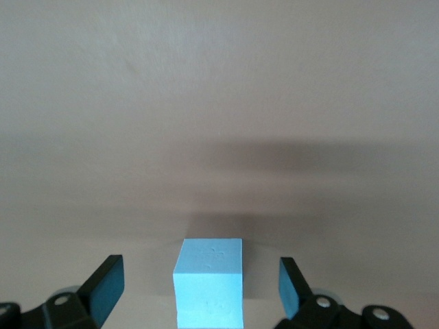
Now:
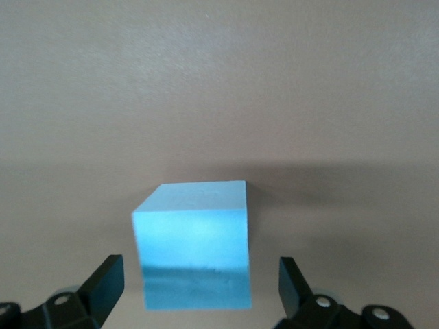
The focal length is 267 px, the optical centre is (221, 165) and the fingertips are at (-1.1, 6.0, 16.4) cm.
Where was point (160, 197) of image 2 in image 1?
[186, 255]
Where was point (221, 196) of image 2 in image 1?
[226, 258]
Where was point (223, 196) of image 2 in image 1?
[227, 258]
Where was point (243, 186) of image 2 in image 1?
[240, 245]
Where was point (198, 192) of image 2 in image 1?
[211, 252]
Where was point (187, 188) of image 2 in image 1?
[203, 246]
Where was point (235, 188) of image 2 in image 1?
[235, 248]
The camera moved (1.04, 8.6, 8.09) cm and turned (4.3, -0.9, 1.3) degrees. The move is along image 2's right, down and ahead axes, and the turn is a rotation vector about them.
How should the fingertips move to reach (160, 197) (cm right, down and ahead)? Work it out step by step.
Same point in image 1: (186, 255)
Lens distortion: small
Without the rotation = (186, 255) rotated by (-4.3, 0.9, -1.3) degrees = (192, 278)
Parallax in y = 278 - 197 = 81 px
Pixels from centre = 278 - 165 = 113 px
Depth = (focal length * move down - pixels from centre * move ahead) / parallax = (267 * 8.6 - 113 * 8.09) / 81 = (2296.2 - 914.17) / 81 = 1382.03 / 81 = 17.1 cm
Right of the camera = (x - centre x) * depth / focal length = (160 - 221) * 17.1 / 267 = -3.9 cm
Down from the camera = (y - centre y) * depth / focal length = (197 - 165) * 17.1 / 267 = 2.0 cm
From the fingertips = (right, down, depth) - fingertips = (-3.9, 2.0, 17.1) - (-1.1, 6.0, 16.4) = (-2.8, -4.0, 0.7) cm
Between the fingers? no
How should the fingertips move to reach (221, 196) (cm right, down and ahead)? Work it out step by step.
Same point in image 1: (226, 258)
Lens distortion: small
Without the rotation = (226, 258) rotated by (-4.3, 0.9, -1.3) degrees = (233, 281)
Parallax in y = 281 - 196 = 85 px
Pixels from centre = 281 - 165 = 116 px
Depth = (focal length * move down - pixels from centre * move ahead) / parallax = (267 * 8.6 - 116 * 8.09) / 85 = (2296.2 - 938.44) / 85 = 1357.76 / 85 = 16.0 cm
Right of the camera = (x - centre x) * depth / focal length = (221 - 221) * 16.0 / 267 = 0.0 cm
Down from the camera = (y - centre y) * depth / focal length = (196 - 165) * 16.0 / 267 = 1.9 cm
From the fingertips = (right, down, depth) - fingertips = (0.0, 1.9, 16.0) - (-1.1, 6.0, 16.4) = (1.1, -4.1, -0.4) cm
Between the fingers? no
